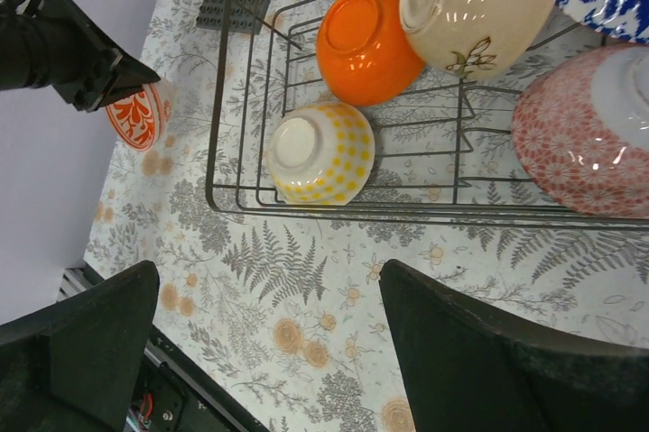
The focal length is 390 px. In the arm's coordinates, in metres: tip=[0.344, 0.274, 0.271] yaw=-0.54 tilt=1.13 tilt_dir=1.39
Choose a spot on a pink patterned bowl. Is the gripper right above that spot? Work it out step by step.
Pink patterned bowl: pixel (581, 112)
Going straight down, the gripper lands at: (444, 270)
Error right in the image ≈ 0.106 m
Error up in the image ≈ 0.089 m
Image right, in the arm's axes = (cos(yaw), sin(yaw)) = (cos(-0.54), sin(-0.54)) = (0.858, -0.514)
Image up, in the arm's axes = (-sin(yaw), cos(yaw)) = (0.514, 0.858)
Move = error right × image right + error up × image up = 0.106 × (0.858, -0.514) + 0.089 × (0.514, 0.858) = (0.137, 0.022) m
New position = tip + move = (0.344, 0.274) + (0.137, 0.022) = (0.481, 0.296) m
Length of the move = √(0.137² + 0.022²) = 0.139 m
Lined up (within 0.02 m)? 0.139 ≥ 0.02, so no
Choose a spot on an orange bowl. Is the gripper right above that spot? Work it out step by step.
Orange bowl: pixel (369, 62)
Going straight down, the gripper lands at: (444, 270)
Error right in the image ≈ -0.035 m
Error up in the image ≈ 0.184 m
Image right, in the arm's axes = (cos(yaw), sin(yaw)) = (cos(-0.54), sin(-0.54)) = (0.858, -0.514)
Image up, in the arm's axes = (-sin(yaw), cos(yaw)) = (0.514, 0.858)
Move = error right × image right + error up × image up = -0.035 × (0.858, -0.514) + 0.184 × (0.514, 0.858) = (0.065, 0.176) m
New position = tip + move = (0.344, 0.274) + (0.065, 0.176) = (0.409, 0.450) m
Length of the move = √(0.065² + 0.176²) = 0.188 m
Lined up (within 0.02 m)? 0.188 ≥ 0.02, so no
